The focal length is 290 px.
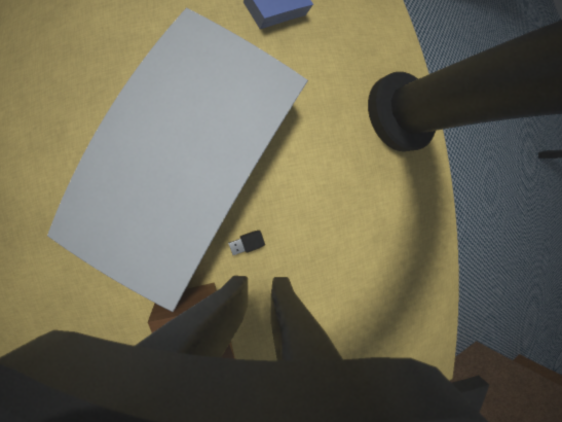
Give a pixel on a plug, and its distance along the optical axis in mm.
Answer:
[247, 242], 253 mm

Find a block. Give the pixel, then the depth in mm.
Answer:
[276, 2], 225 mm

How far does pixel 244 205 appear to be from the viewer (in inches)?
10.19

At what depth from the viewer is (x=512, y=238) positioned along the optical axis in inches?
58.46

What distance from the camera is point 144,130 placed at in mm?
183

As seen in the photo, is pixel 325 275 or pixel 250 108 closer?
pixel 250 108

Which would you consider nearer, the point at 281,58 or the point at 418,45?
the point at 281,58

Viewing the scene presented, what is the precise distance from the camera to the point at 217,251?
256mm

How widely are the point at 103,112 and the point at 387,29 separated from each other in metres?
0.327

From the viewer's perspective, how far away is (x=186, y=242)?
19.9cm

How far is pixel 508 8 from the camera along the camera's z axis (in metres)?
1.397

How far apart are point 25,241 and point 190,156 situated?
20.2cm

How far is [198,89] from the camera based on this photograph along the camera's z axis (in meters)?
0.191

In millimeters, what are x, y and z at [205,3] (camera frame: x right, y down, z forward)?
(-75, -208, 228)

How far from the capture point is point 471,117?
0.184 meters

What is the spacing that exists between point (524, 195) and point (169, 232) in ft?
7.266

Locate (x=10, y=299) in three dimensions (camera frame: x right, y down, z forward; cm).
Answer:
(-28.9, 9.6, 19.9)

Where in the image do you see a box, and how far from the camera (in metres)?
[174,156], 0.191 metres

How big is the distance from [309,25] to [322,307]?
11.79 inches
